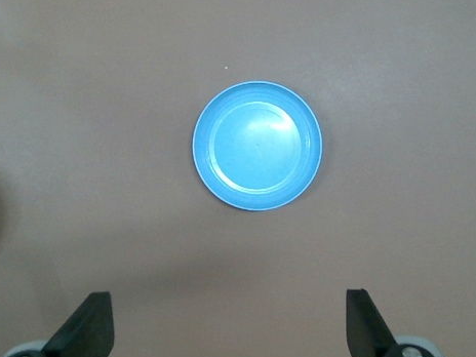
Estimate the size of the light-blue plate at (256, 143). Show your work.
True size ~ 19.8 cm
Edges: (257, 81), (257, 209)
Size in the image = 209 - 81 = 128 px
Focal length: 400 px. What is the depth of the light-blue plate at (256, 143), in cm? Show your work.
Depth = focal length * true size / size in the image = 400 * 19.8 / 128 = 61.9 cm
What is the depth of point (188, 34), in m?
0.623
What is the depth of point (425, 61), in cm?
61.3
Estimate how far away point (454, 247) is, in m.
0.618
